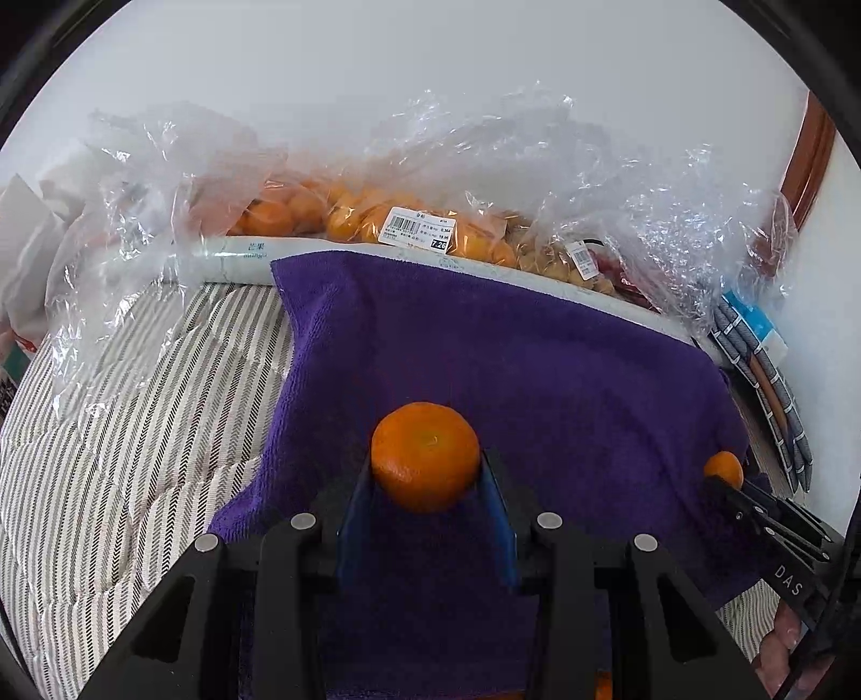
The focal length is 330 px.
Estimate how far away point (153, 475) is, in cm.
11.2
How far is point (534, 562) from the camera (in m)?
0.068
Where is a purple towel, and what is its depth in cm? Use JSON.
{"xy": [596, 409], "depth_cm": 19.2}
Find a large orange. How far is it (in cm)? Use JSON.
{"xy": [425, 457], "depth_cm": 10.6}
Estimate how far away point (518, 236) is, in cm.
28.0
